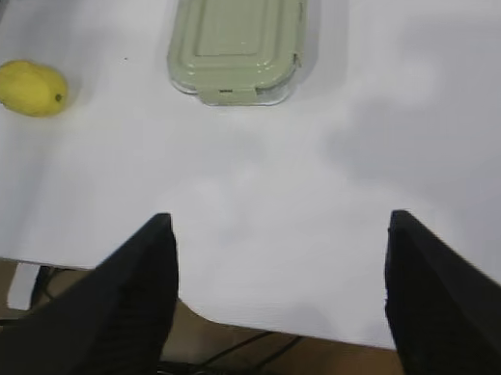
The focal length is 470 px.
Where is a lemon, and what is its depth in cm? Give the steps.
Position in the image: (29, 88)
Endpoints: (22, 114), (36, 62)
Size in pixels = sqrt((36 - 22)**2 + (114 - 62)**2) = 54 px
Physical size ~ 4.6 cm
Depth = focal length * physical size / size in pixels = 470 * 4.6 / 54 = 40.0 cm
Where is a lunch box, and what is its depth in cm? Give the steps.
Position in the image: (239, 23)
Endpoints: (173, 22), (306, 28)
Size in pixels = sqrt((306 - 173)**2 + (28 - 22)**2) = 133 px
Physical size ~ 10.9 cm
Depth = focal length * physical size / size in pixels = 470 * 10.9 / 133 = 38.5 cm
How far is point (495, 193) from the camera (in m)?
0.34
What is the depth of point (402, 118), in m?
0.38
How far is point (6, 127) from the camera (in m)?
0.44
